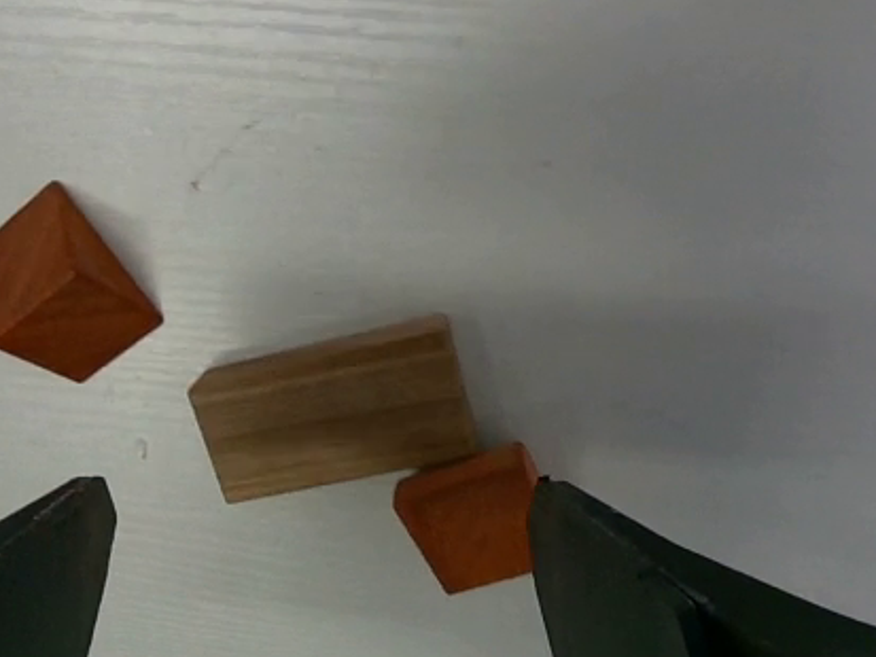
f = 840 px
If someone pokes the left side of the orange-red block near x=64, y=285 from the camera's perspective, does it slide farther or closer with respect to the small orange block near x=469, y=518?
closer

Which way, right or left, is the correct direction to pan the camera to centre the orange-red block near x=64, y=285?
left

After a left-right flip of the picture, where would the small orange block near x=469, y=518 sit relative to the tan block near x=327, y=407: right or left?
left

